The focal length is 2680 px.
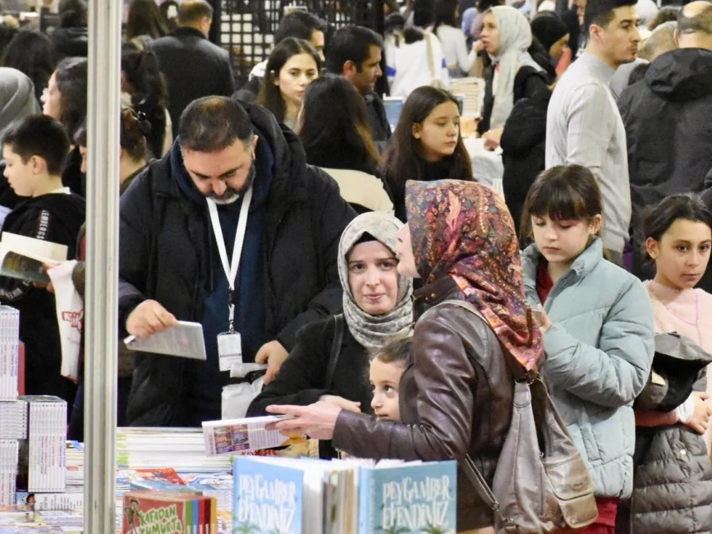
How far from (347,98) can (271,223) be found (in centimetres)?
202

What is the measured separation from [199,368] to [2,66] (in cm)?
431

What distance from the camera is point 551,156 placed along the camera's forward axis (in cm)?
1025

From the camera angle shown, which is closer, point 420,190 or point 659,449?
point 420,190

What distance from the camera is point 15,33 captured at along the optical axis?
1267 cm

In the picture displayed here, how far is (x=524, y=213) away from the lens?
762 cm

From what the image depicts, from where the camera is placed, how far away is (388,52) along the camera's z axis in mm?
20993

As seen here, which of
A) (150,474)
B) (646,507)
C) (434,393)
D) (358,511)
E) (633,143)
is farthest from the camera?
(633,143)

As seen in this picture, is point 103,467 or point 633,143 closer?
point 103,467

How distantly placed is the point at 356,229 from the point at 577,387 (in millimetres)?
704

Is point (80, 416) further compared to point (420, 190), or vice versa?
point (80, 416)

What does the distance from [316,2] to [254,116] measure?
669 cm

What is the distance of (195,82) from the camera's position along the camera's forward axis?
12.7 meters

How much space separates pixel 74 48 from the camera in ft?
41.5

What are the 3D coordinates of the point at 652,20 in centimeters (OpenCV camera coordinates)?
(165, -137, 1492)

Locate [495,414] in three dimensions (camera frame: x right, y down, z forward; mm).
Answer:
(265, 280, 5072)

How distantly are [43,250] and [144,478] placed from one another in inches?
80.2

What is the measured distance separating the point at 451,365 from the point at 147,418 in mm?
2630

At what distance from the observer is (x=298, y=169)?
7470 mm

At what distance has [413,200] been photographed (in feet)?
17.2

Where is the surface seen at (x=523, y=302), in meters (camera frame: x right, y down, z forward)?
(0.33, 0.07, 5.25)

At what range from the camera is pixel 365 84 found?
11.7 meters

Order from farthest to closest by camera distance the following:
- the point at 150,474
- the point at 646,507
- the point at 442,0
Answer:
1. the point at 442,0
2. the point at 646,507
3. the point at 150,474
